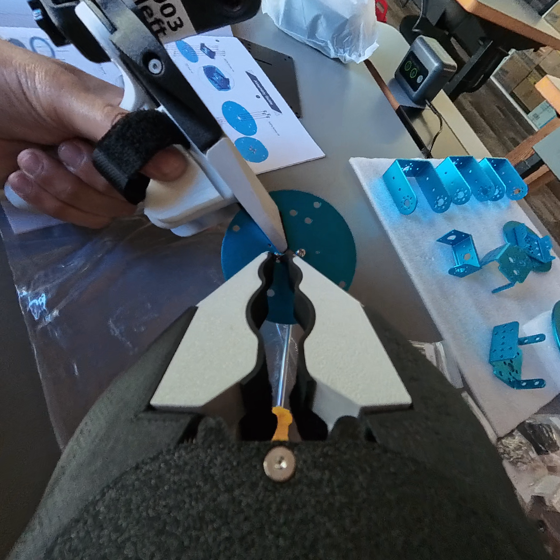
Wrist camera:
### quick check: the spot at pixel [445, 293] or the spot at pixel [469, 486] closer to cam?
The spot at pixel [469, 486].

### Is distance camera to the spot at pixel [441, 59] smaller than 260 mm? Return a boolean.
False

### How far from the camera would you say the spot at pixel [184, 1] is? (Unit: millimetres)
Roughly 156 mm.

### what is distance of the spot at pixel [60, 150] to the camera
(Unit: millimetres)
Roughly 136 mm.

